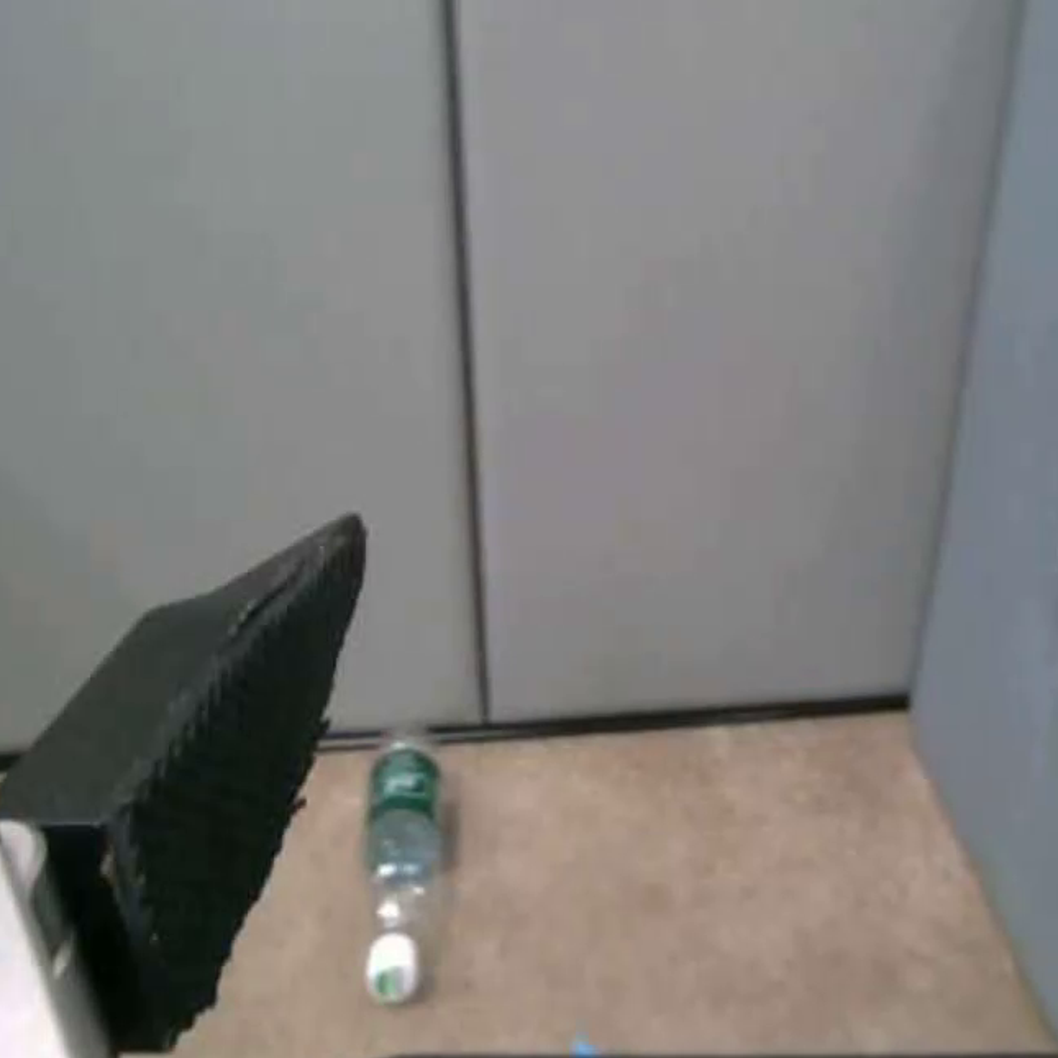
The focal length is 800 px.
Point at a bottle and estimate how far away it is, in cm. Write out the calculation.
Location: (404, 842)
Endpoints: (366, 866), (442, 866)
Size in the image = 442 - 366 = 76 px
Real size ~ 5.3 cm
Distance = focal length * real size / size in the image = 800 * 5.3 / 76 = 55.8 cm
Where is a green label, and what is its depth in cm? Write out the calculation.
Location: (404, 781)
Endpoints: (371, 784), (438, 784)
Size in the image = 438 - 371 = 67 px
Real size ~ 5.0 cm
Distance = focal length * real size / size in the image = 800 * 5.0 / 67 = 59.7 cm
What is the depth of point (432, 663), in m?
0.70
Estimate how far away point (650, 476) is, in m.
0.65
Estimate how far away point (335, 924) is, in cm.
58.5
